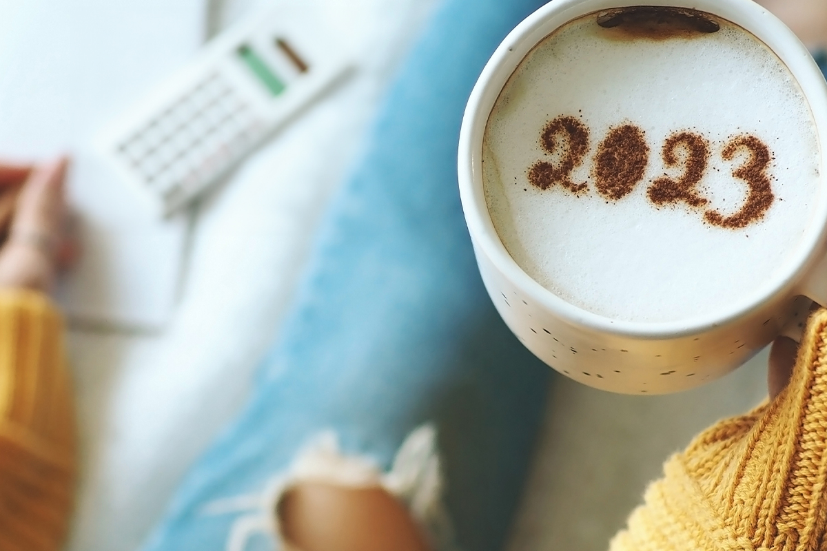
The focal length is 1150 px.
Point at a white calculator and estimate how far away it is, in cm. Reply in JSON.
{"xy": [220, 107], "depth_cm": 51.3}
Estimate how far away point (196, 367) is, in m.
0.49
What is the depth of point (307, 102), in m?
0.51
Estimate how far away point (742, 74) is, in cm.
25.4
